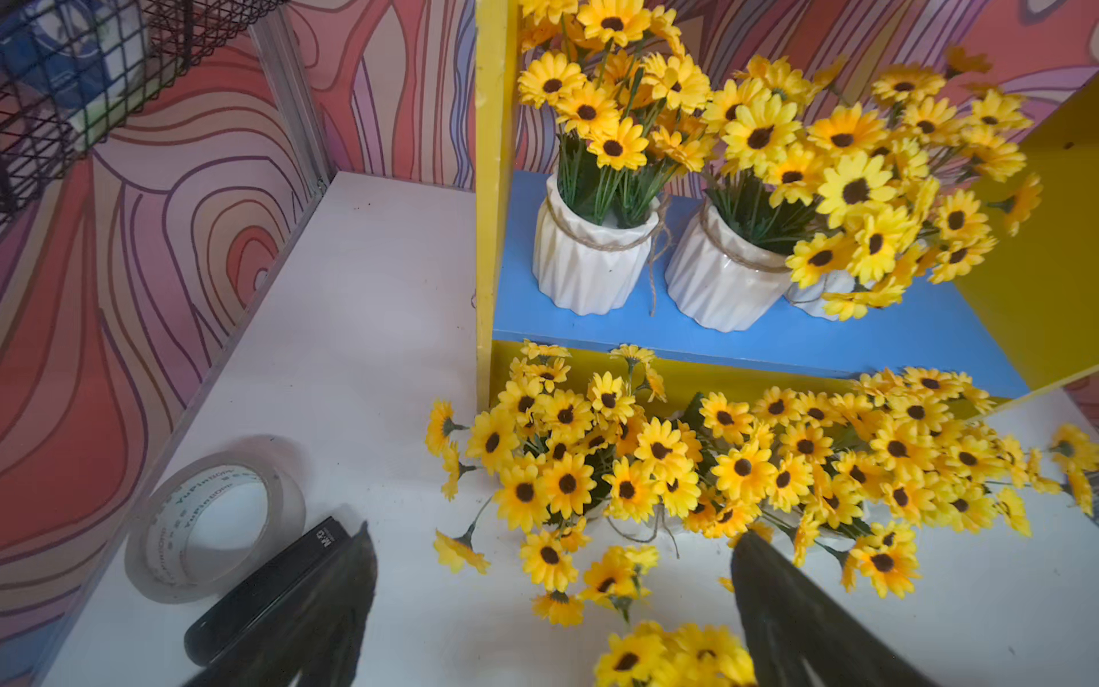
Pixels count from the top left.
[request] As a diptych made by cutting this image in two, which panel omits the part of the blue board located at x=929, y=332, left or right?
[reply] Left.
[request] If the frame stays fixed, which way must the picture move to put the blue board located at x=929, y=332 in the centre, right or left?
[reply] Left.
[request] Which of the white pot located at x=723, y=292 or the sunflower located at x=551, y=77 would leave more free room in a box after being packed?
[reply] The sunflower.
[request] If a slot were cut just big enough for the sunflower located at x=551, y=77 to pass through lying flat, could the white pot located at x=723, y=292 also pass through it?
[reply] No.
